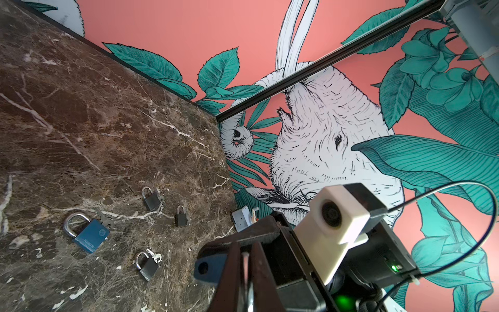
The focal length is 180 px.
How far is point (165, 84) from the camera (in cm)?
63.1
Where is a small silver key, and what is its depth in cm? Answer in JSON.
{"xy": [108, 222], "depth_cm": 31.8}
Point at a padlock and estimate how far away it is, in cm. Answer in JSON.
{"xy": [92, 236], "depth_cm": 28.2}
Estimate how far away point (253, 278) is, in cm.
6.9
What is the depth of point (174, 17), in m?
0.45
